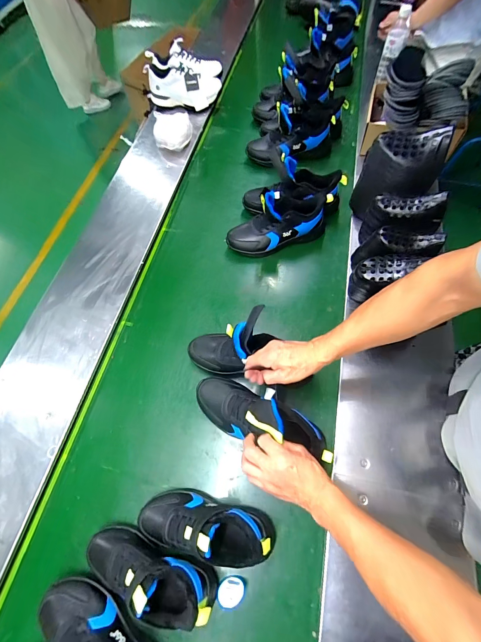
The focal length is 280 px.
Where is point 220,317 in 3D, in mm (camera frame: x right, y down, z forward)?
(-56, -9, 763)

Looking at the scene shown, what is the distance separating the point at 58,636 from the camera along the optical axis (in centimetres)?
44.4

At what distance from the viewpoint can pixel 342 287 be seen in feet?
2.41

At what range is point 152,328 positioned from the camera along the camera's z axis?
0.75 metres

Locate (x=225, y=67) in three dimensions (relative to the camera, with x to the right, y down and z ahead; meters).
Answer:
(-0.066, -1.124, 1.234)

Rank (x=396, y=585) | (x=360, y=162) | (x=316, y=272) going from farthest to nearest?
(x=360, y=162)
(x=316, y=272)
(x=396, y=585)

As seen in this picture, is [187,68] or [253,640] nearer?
[253,640]

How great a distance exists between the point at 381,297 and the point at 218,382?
1.185 feet

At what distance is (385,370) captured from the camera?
70.9cm

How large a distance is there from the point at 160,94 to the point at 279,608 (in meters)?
1.66

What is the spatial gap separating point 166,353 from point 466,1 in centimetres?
151.4

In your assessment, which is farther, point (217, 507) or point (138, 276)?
point (138, 276)

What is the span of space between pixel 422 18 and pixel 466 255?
3.849ft

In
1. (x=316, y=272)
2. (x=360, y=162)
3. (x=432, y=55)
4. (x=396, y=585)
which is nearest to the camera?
(x=396, y=585)

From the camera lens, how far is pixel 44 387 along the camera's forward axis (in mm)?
672

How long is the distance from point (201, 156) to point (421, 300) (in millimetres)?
1004

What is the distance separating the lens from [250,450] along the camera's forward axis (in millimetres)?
457

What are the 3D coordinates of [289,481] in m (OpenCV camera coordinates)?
(0.075, 0.242, 0.421)

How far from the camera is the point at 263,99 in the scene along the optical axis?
1086 mm

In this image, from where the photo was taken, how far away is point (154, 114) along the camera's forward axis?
1073mm

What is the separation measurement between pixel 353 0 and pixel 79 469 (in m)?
1.91

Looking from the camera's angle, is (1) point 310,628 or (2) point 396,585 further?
(1) point 310,628

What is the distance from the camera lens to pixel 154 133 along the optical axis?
1078mm
